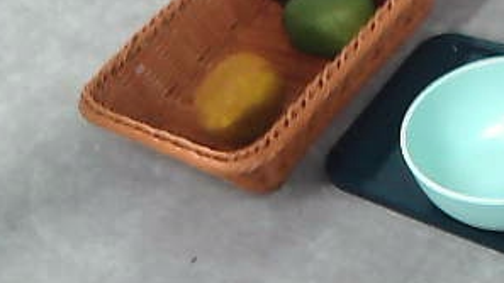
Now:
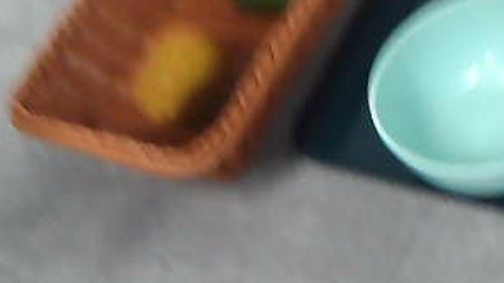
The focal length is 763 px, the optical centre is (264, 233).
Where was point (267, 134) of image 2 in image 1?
[302, 159]
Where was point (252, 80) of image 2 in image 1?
[299, 102]
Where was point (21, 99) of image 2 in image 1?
[89, 93]
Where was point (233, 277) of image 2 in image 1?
[252, 275]
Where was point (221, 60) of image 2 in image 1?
[273, 87]
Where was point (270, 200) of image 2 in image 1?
[296, 215]
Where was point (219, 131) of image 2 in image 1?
[264, 143]
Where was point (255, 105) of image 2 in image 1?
[298, 127]
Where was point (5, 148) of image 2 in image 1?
[62, 139]
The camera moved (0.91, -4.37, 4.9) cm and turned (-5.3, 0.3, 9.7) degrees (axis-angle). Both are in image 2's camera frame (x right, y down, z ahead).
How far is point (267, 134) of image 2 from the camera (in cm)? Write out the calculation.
Same point in image 1: (302, 159)
Lens distortion: small
With the camera's turn undone = (302, 159) rotated by (5.3, -0.3, -9.7) degrees = (279, 82)
Disparity in y = 82 - 134 = -52 px
Pixels from centre = 82 - 233 = -151 px
Depth = (focal length * move down - pixels from centre * move ahead) / disparity = (763 * (-4.37) - (-151) * 4.9) / (-52) = (-3334.31 - (-739.9)) / (-52) = -2594.41 / (-52) = 49.9 cm
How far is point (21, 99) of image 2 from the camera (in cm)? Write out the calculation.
Same point in image 1: (89, 93)
Lens distortion: small
With the camera's turn undone = (89, 93) rotated by (5.3, -0.3, -9.7) degrees = (54, 52)
Disparity in y = 52 - 99 = -47 px
Pixels from centre = 52 - 233 = -181 px
Depth = (focal length * move down - pixels from centre * move ahead) / disparity = (763 * (-4.37) - (-181) * 4.9) / (-47) = (-3334.31 - (-886.9)) / (-47) = -2447.41 / (-47) = 52.1 cm
